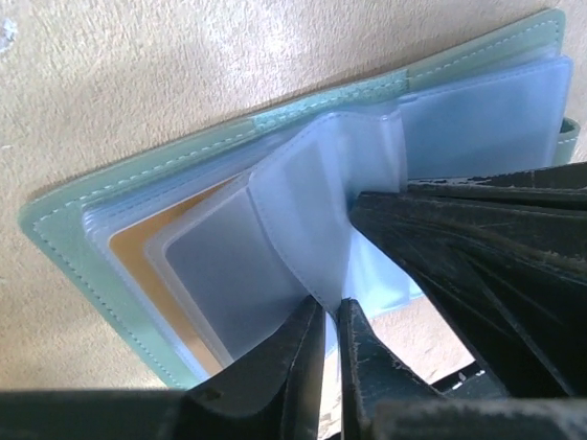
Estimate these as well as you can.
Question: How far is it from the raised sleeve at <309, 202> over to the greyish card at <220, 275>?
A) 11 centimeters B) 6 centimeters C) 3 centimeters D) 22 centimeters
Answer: C

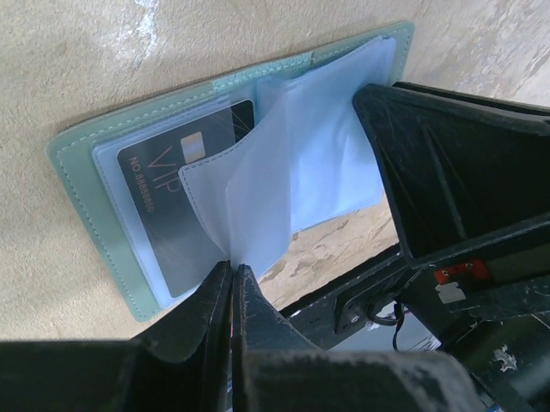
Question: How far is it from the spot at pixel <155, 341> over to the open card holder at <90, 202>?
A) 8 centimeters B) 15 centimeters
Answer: A

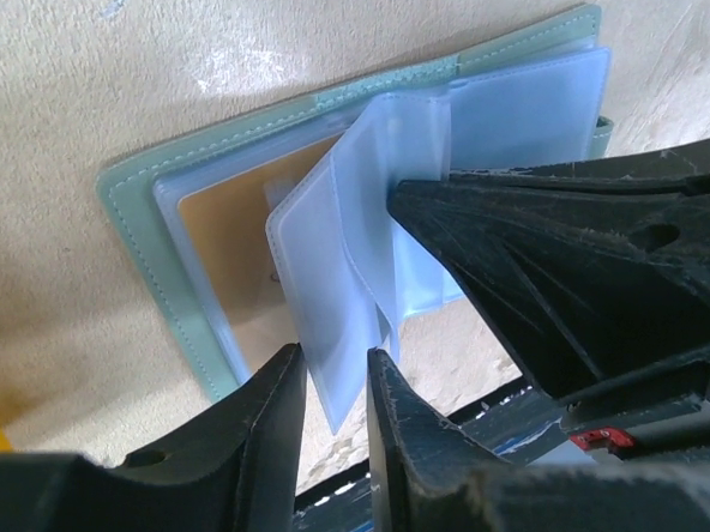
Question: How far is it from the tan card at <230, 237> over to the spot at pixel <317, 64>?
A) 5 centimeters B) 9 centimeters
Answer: A

